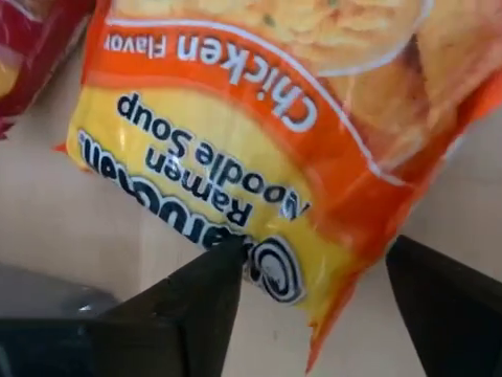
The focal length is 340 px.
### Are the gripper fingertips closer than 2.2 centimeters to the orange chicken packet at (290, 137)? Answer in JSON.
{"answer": false}

